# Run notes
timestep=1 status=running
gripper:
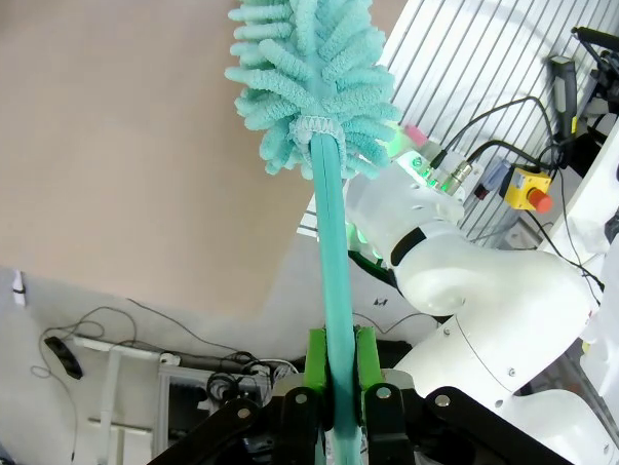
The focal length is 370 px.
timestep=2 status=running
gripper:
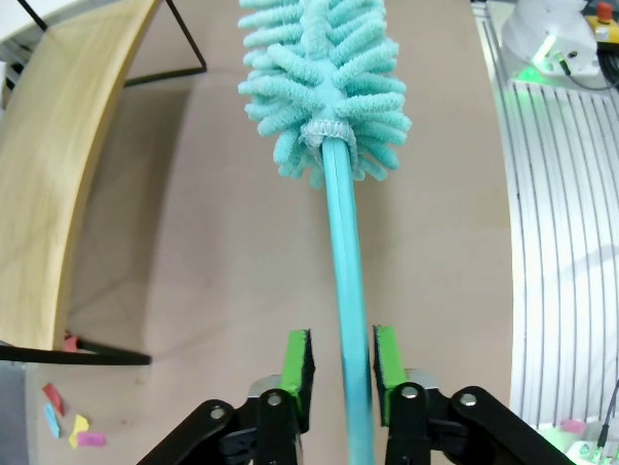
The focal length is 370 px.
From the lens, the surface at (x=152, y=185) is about 0.454 m away.
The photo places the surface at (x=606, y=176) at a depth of 0.496 m.
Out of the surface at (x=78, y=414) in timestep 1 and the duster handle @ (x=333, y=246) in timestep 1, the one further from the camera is the surface at (x=78, y=414) in timestep 1.
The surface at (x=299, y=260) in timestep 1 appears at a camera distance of 1.600 m.
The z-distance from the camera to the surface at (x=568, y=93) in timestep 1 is 0.522 m.
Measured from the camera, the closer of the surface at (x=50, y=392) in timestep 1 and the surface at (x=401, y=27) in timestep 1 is the surface at (x=401, y=27) in timestep 1.
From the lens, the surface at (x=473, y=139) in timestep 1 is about 0.579 m away.
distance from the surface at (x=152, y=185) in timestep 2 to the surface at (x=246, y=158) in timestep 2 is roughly 0.132 m
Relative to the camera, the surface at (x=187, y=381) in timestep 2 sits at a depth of 0.373 m.
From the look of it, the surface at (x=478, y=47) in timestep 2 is 0.447 m from the camera.
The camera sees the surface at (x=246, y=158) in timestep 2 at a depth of 0.442 m.
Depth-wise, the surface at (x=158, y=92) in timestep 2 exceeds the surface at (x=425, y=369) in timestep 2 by 0.160 m.
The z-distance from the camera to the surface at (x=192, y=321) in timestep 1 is 1.696 m.
